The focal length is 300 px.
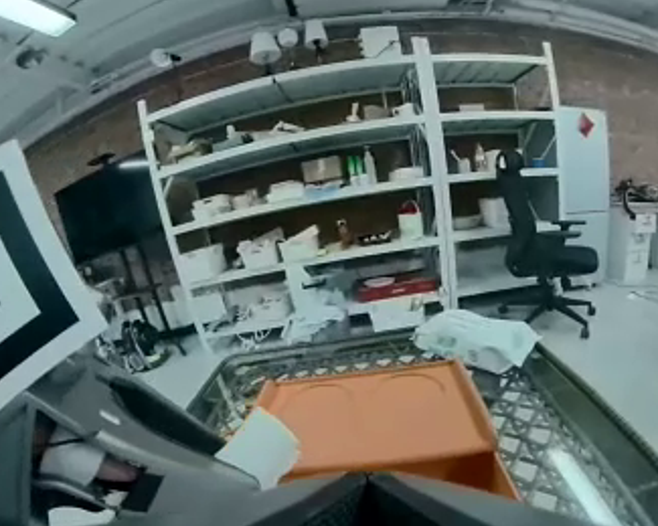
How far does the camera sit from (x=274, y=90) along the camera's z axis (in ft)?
6.954

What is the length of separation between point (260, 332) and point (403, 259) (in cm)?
139.5

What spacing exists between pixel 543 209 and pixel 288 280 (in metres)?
2.077

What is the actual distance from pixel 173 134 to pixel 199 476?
2.840m

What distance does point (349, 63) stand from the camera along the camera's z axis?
191.9cm

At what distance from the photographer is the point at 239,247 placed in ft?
7.155

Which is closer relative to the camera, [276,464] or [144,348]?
[276,464]

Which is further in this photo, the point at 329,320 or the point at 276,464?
the point at 329,320

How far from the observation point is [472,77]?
223.2cm

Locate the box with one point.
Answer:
[369,421]

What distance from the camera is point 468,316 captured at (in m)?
0.484

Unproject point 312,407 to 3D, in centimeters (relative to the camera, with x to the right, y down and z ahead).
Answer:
(-2.0, 15.6, 30.9)

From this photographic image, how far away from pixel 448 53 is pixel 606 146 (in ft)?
5.020

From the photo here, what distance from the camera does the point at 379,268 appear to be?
2.735 metres

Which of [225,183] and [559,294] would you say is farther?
[225,183]

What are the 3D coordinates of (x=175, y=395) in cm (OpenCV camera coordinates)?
(-108.6, 86.8, 189.3)

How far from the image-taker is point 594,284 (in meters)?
2.098

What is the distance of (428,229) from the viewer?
251.3 cm
